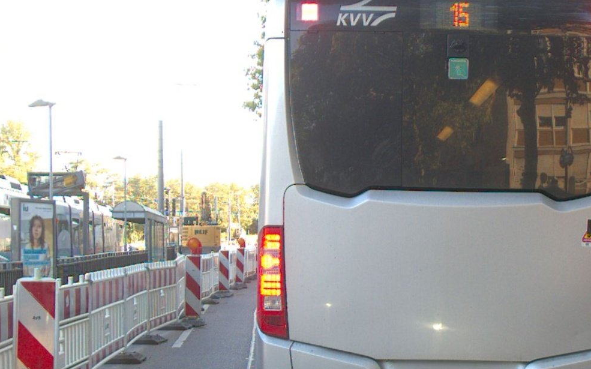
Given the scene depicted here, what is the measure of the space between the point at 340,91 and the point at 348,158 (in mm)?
409

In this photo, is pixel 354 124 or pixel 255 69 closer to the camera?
pixel 354 124

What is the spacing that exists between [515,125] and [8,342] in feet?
12.6

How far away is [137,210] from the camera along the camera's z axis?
46.4m

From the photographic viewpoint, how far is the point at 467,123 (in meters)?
6.05

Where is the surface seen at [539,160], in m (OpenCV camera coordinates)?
(1.54, -0.15, 6.03)

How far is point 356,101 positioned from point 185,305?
11376 millimetres

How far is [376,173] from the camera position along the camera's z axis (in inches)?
238

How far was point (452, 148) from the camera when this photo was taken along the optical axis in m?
5.93

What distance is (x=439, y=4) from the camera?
242 inches

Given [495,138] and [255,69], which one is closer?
[495,138]

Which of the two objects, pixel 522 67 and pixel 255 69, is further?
pixel 255 69

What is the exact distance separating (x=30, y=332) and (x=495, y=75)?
11.7 feet

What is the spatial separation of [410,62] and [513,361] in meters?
1.92

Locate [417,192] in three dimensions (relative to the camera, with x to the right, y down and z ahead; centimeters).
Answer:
(76, 5, 602)

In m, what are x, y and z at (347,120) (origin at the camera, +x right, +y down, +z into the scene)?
(0.33, -0.38, 6.12)

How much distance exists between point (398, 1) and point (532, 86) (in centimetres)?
99

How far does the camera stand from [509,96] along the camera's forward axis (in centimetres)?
603

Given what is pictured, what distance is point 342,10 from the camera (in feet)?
20.1

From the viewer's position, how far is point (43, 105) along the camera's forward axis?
24.1 m

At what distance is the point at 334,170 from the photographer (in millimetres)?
6091
